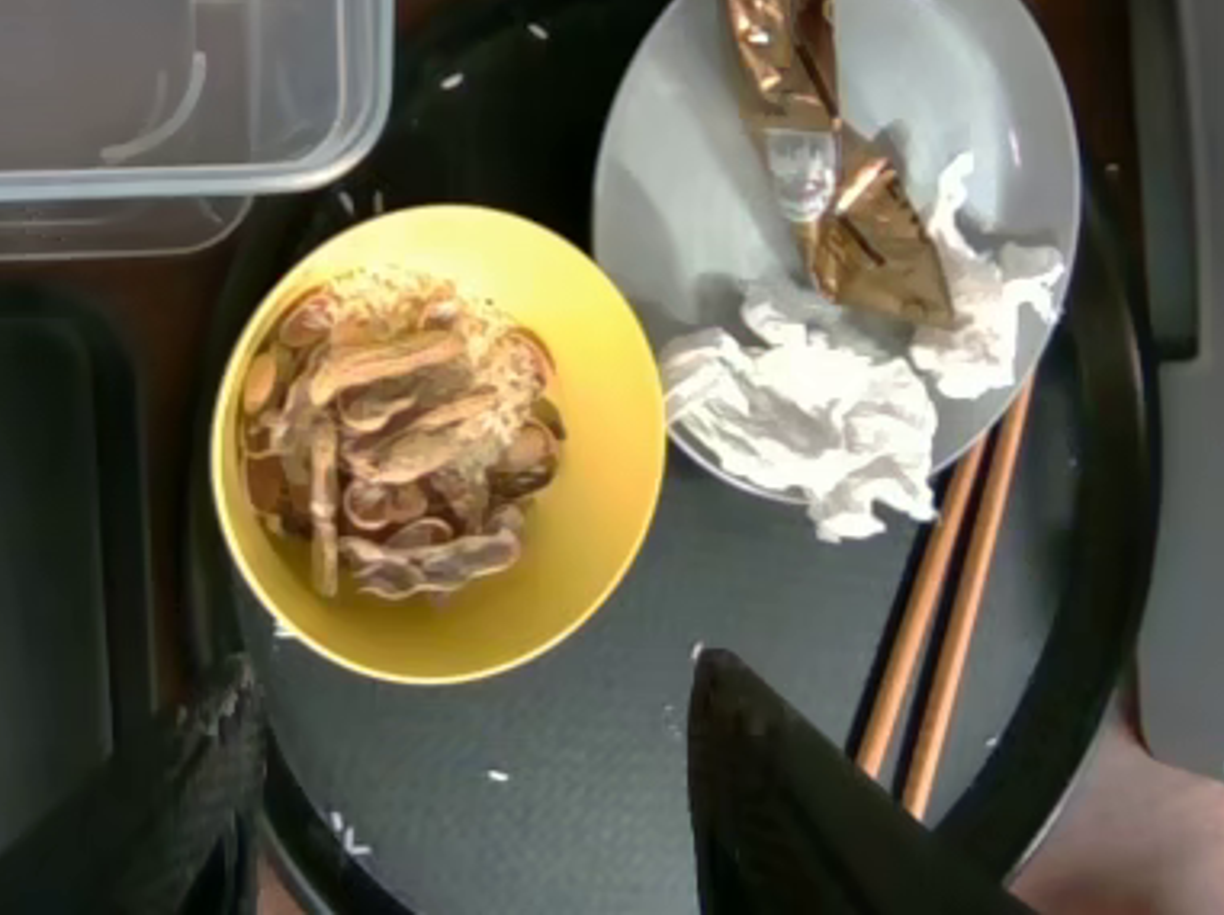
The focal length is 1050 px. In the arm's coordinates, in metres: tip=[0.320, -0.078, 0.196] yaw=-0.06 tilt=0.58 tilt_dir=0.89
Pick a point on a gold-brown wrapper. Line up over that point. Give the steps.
Gold-brown wrapper: pixel (804, 113)
Where the gripper would land: (234, 484)
Offset right in the picture: about 0.161 m
Offset up in the picture: about 0.102 m
Picture right, in the arm's axes = (cos(yaw), sin(yaw)) = (cos(-0.06), sin(-0.06)) = (0.998, -0.060)
Picture up, in the arm's axes = (-sin(yaw), cos(yaw)) = (0.060, 0.998)
Move = offset right * picture right + offset up * picture up = 0.161 * (0.998, -0.060) + 0.102 * (0.060, 0.998) = (0.167, 0.092) m
New position = tip + move = (0.320, -0.078) + (0.167, 0.092) = (0.487, 0.014) m
Distance to move = sqrt(0.167^2 + 0.092^2) = 0.191 m
Lined up to begin with (within 0.02 m)? 0.191 >= 0.02, so no
